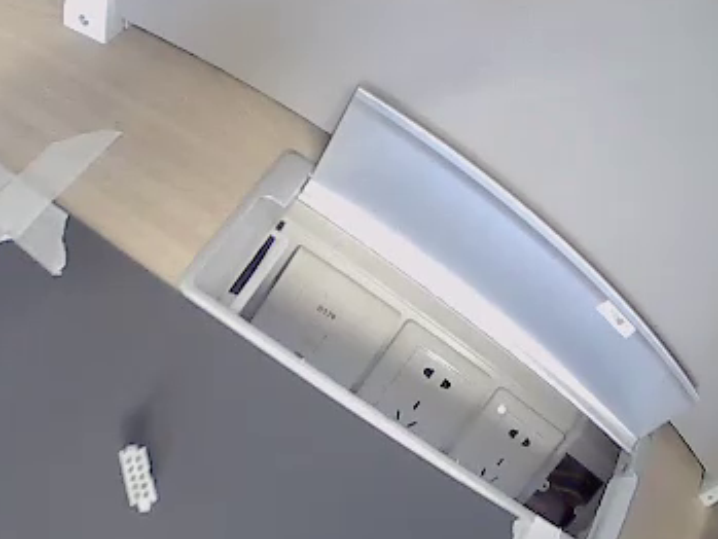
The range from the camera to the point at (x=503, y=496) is 29.4 centimeters.
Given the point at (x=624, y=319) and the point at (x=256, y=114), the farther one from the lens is the point at (x=256, y=114).
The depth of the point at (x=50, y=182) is 28.0 centimeters.
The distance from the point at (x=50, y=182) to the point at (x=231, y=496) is 19.2 centimeters.
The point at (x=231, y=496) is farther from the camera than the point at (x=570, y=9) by 5.2 centimeters.
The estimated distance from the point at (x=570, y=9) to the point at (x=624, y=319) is 18.4 centimeters.
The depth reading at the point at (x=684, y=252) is 25.1 centimeters.
